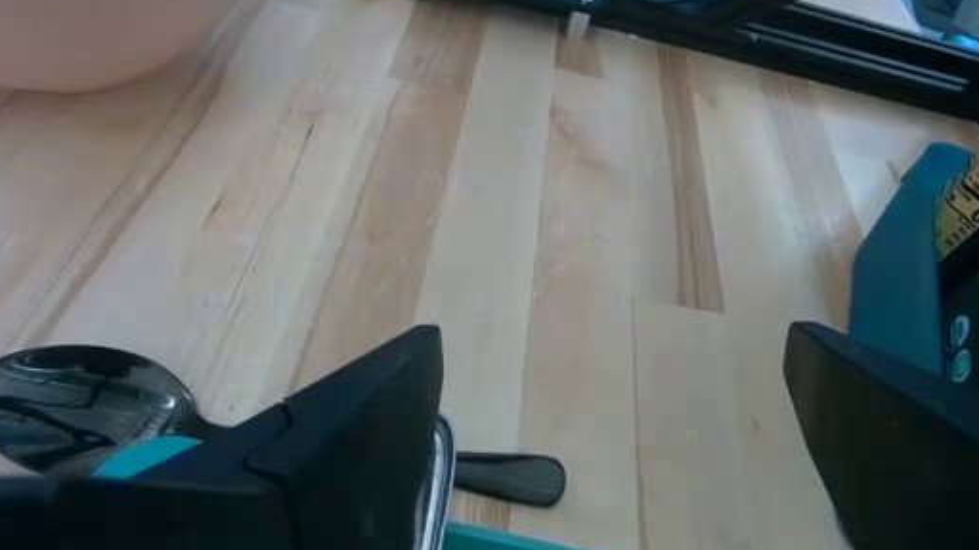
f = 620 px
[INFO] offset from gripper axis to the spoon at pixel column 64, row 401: 15.0 cm left, 4.4 cm down
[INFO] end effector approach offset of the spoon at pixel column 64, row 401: 4.8 cm
